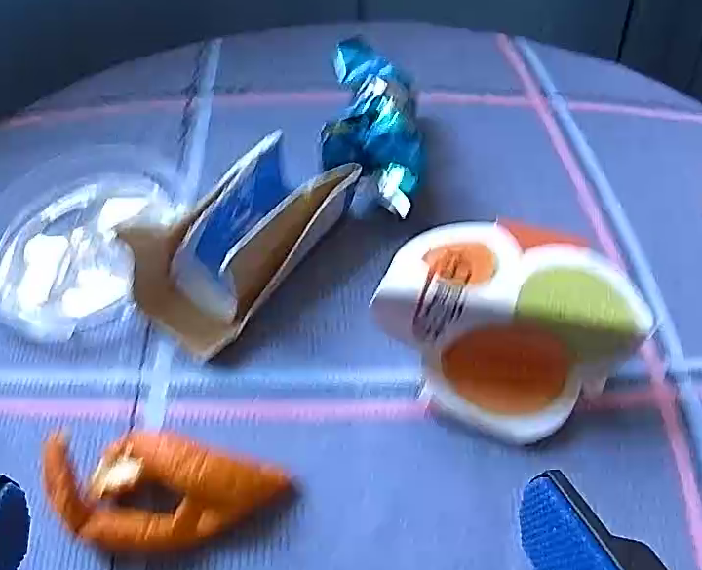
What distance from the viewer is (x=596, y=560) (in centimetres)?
8.1

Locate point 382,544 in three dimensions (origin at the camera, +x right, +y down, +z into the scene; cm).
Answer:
(1.0, 6.7, 14.7)

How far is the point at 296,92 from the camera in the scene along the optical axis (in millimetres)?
278

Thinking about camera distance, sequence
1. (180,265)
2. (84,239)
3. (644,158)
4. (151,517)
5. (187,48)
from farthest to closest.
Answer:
(187,48)
(644,158)
(84,239)
(180,265)
(151,517)

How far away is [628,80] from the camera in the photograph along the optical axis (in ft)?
0.993

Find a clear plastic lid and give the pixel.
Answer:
(71, 248)

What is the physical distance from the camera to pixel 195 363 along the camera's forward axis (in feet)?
0.595

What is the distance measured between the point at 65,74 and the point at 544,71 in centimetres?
31.6

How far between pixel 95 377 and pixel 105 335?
1.6 centimetres

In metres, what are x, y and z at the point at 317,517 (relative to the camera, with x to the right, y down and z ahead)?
(-0.008, 0.062, 0.151)

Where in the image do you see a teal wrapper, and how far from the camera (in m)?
(372, 132), 0.208 m

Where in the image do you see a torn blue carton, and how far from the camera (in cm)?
(246, 243), 17.8 cm

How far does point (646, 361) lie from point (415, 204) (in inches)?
4.09

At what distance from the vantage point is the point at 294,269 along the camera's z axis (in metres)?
0.207

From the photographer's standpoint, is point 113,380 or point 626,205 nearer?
point 113,380

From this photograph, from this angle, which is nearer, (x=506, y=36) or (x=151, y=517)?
(x=151, y=517)

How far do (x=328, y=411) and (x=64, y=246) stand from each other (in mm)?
122

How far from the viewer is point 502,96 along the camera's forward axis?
0.282m

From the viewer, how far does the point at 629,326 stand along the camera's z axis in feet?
0.506

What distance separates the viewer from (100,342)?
7.29 inches
